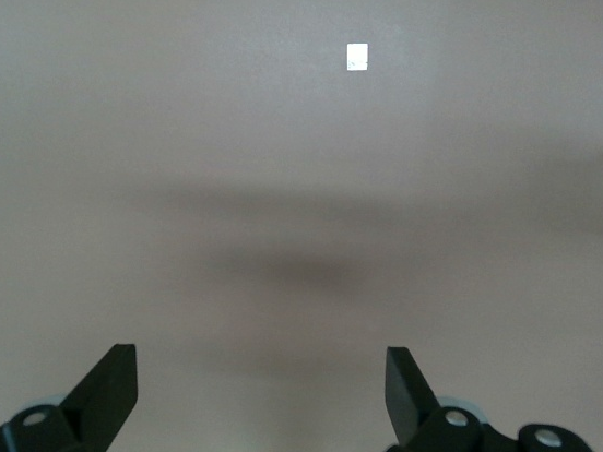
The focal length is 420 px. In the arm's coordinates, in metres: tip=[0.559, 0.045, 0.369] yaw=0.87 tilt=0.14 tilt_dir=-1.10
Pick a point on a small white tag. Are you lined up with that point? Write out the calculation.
Small white tag: pixel (357, 52)
Where the gripper would land: (297, 180)
Gap right in the picture ≈ 0.072 m
Gap up in the picture ≈ 0.151 m
Picture right, in the arm's axes = (cos(yaw), sin(yaw)) = (cos(0.87), sin(0.87)) = (0.645, 0.764)
Picture up, in the arm's axes = (-sin(yaw), cos(yaw)) = (-0.764, 0.645)
Move = gap right × picture right + gap up × picture up = 0.072 × (0.645, 0.764) + 0.151 × (-0.764, 0.645) = (-0.069, 0.152) m
Goal = tip + move = (0.559, 0.045) + (-0.069, 0.152) = (0.490, 0.197) m
Length of the move = √((-0.069)² + 0.152²) = 0.167 m
Lined up (within 0.02 m)? 0.167 ≥ 0.02, so no
